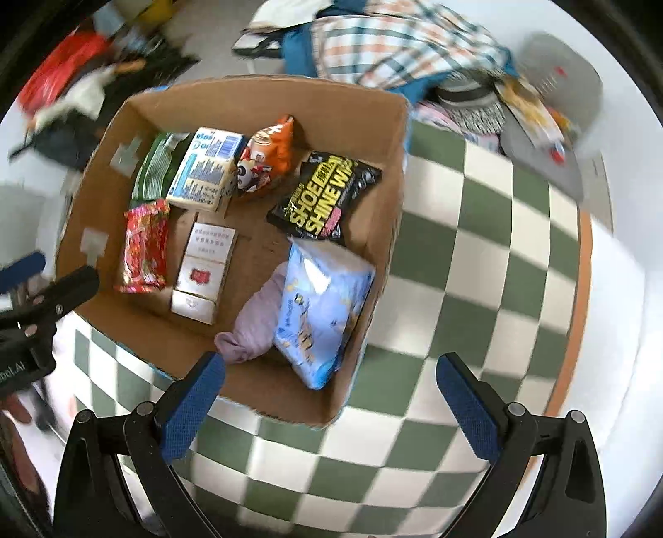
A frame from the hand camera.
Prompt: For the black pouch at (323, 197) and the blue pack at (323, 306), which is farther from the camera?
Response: The black pouch, by depth.

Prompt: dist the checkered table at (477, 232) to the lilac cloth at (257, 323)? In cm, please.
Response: It's about 26.5 centimetres.

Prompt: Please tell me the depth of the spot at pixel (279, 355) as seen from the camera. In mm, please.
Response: Around 253 millimetres.

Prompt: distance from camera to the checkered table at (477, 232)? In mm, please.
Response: Somewhere near 268 millimetres.

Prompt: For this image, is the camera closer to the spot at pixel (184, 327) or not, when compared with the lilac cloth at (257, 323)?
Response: No.

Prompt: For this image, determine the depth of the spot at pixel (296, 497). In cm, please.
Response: The camera is 25.5 centimetres from the spot at pixel (296, 497).

